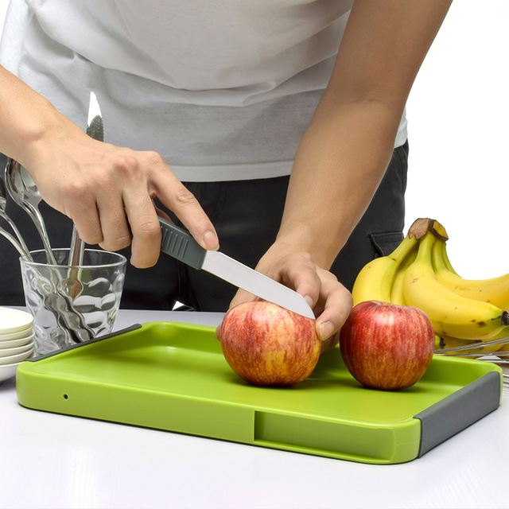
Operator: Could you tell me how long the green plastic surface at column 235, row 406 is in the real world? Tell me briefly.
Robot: 365 mm end to end.
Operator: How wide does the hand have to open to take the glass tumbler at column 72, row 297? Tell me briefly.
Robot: Around 92 mm, I'd say.
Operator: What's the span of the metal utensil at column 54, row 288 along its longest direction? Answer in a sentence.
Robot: I'd put the metal utensil at column 54, row 288 at 172 mm.
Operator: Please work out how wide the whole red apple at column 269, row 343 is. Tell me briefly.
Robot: Looks like 80 mm.
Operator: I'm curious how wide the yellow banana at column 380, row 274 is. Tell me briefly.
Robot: Probably around 33 mm.
